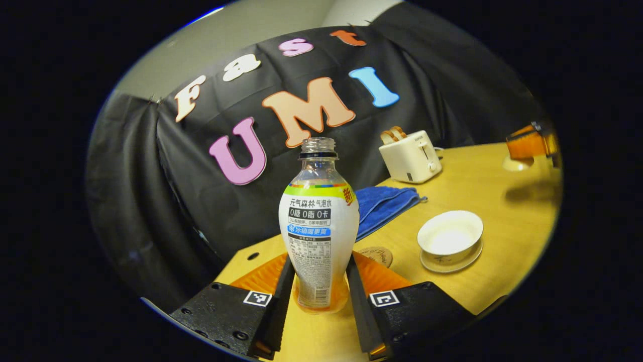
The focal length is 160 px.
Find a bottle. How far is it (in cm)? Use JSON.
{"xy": [318, 205], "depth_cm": 8.9}
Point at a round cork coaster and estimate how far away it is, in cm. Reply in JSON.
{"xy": [376, 253], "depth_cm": 23.5}
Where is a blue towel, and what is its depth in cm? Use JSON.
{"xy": [385, 201], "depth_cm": 35.2}
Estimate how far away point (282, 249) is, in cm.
43.0
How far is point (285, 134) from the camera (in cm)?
63.6
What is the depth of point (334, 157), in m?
0.105
